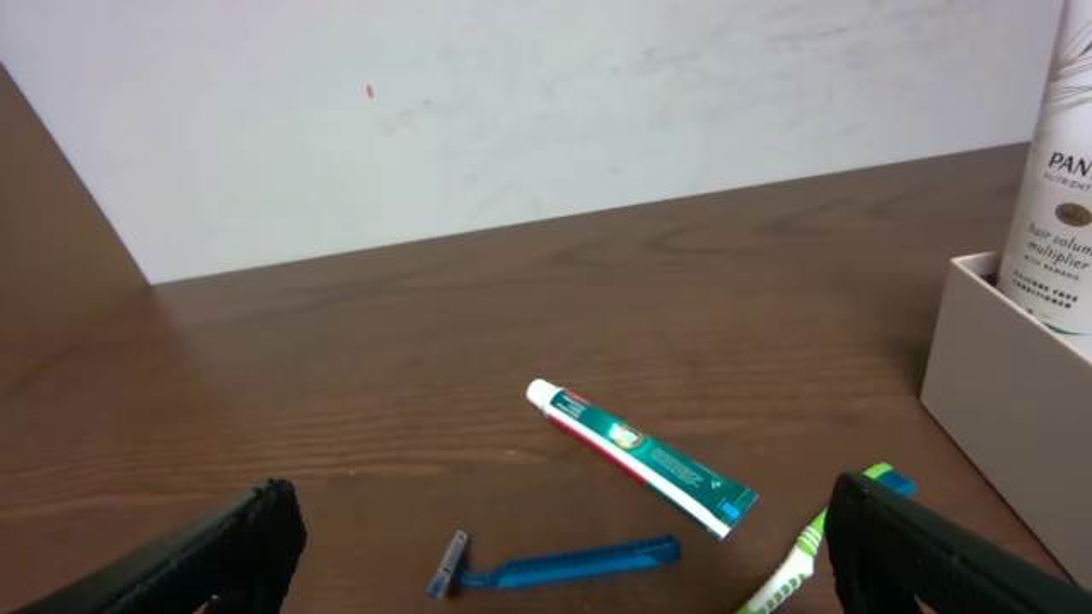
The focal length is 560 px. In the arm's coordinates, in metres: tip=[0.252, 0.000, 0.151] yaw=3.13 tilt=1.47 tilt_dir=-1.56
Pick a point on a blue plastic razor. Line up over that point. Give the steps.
Blue plastic razor: at (650, 553)
Spot straight below the gripper: below the image
Error right in the image ≈ 0.021 m
Error up in the image ≈ 0.094 m
Image right, in the arm's axes = (cos(yaw), sin(yaw)) = (cos(3.13), sin(3.13)) = (-1.000, 0.012)
Image up, in the arm's axes = (-sin(yaw), cos(yaw)) = (-0.012, -1.000)
Move = error right · image right + error up · image up = 0.021 · (-1.000, 0.012) + 0.094 · (-0.012, -1.000) = (-0.022, -0.094) m
Target = tip + move = (0.252, 0.000) + (-0.022, -0.094) = (0.230, -0.094) m
Distance to move = √((-0.022)² + (-0.094)²) = 0.097 m
Lined up before moving (within 0.02 m)? 0.097 ≥ 0.02, so no
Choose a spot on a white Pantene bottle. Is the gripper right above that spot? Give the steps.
White Pantene bottle: at (1045, 278)
Spot straight below the gripper: below the image
Error right in the image ≈ 0.192 m
Error up in the image ≈ 0.130 m
Image right, in the arm's axes = (cos(yaw), sin(yaw)) = (cos(3.13), sin(3.13)) = (-1.000, 0.012)
Image up, in the arm's axes = (-sin(yaw), cos(yaw)) = (-0.012, -1.000)
Move = error right · image right + error up · image up = 0.192 · (-1.000, 0.012) + 0.130 · (-0.012, -1.000) = (-0.194, -0.128) m
Target = tip + move = (0.252, 0.000) + (-0.194, -0.128) = (0.058, -0.128) m
Distance to move = √((-0.194)² + (-0.128)²) = 0.232 m
Lined up (within 0.02 m)? 0.232 ≥ 0.02, so no
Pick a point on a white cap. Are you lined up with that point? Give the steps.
White cap: at (543, 391)
Spot straight below the gripper: below the image
Error right in the image ≈ -0.029 m
Error up in the image ≈ 0.205 m
Image right, in the arm's axes = (cos(yaw), sin(yaw)) = (cos(3.13), sin(3.13)) = (-1.000, 0.012)
Image up, in the arm's axes = (-sin(yaw), cos(yaw)) = (-0.012, -1.000)
Move = error right · image right + error up · image up = -0.029 · (-1.000, 0.012) + 0.205 · (-0.012, -1.000) = (0.027, -0.205) m
Target = tip + move = (0.252, 0.000) + (0.027, -0.205) = (0.279, -0.205) m
Distance to move = √(0.027² + (-0.205)²) = 0.207 m
Lined up (within 0.02 m)? 0.207 ≥ 0.02, so no
